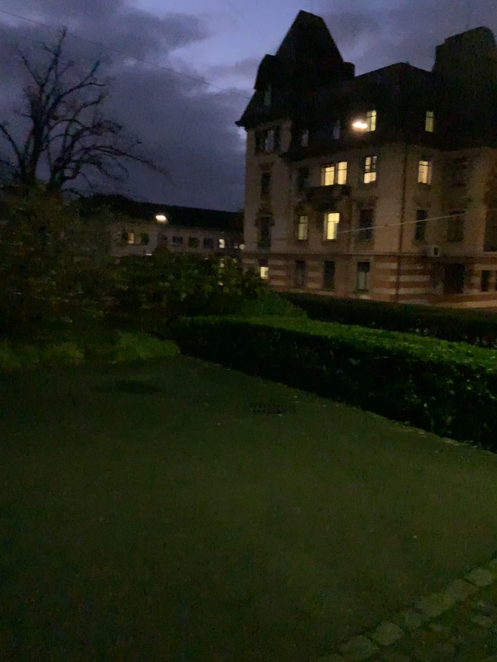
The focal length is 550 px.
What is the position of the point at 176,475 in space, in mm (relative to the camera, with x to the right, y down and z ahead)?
(-521, 1110, 4027)

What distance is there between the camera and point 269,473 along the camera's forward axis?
4176 mm

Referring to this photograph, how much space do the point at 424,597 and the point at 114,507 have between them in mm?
1880

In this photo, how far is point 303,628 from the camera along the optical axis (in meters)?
2.39

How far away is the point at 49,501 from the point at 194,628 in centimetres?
155

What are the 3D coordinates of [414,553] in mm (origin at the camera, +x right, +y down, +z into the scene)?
(920, 1269, 3049)

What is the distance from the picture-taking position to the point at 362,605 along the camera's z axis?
256 centimetres

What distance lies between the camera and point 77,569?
9.07 feet

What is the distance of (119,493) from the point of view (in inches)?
144

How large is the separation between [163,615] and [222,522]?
93 cm

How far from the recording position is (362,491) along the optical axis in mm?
3893

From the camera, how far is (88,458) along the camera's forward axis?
14.1 ft

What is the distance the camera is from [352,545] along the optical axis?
3111mm

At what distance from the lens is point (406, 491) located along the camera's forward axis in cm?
391

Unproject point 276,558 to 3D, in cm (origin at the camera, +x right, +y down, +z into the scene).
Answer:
(16, 125, 294)
